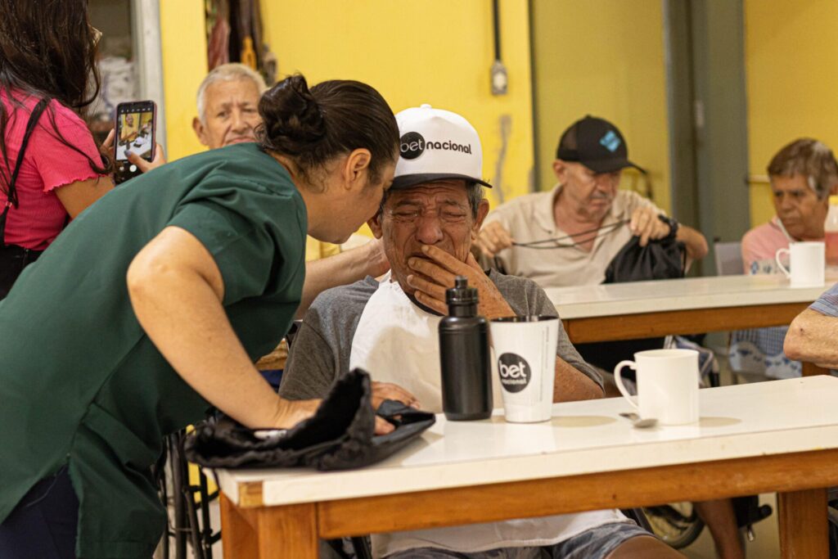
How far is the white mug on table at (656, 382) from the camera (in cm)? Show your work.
Edge pixels: (615, 383), (699, 383)
Physical size ≈ 11.3 cm
Size in the image = 699 - 615 = 84 px
Focal length ≈ 2510 px
Distance = focal length * physical size / size in the image = 2510 * 11.3 / 84 = 337.7 cm
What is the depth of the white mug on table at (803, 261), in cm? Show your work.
Edge pixels: (775, 261), (825, 261)
Physical size ≈ 11.1 cm
Size in the image = 825 - 775 = 50 px
Distance = focal length * physical size / size in the image = 2510 * 11.1 / 50 = 557.2 cm
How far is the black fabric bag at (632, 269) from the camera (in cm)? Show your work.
Edge pixels: (663, 237), (610, 372)
Physical size ≈ 39.0 cm
Size in the image = sqrt((663 - 610)^2 + (372 - 237)^2) = 145 px
Distance = focal length * physical size / size in the image = 2510 * 39.0 / 145 = 675.1 cm
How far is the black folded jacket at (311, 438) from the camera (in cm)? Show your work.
Edge pixels: (185, 454), (434, 416)
Physical size ≈ 32.3 cm
Size in the image = sqrt((434 - 185)^2 + (454 - 416)^2) = 252 px
Distance = focal length * physical size / size in the image = 2510 * 32.3 / 252 = 321.7 cm
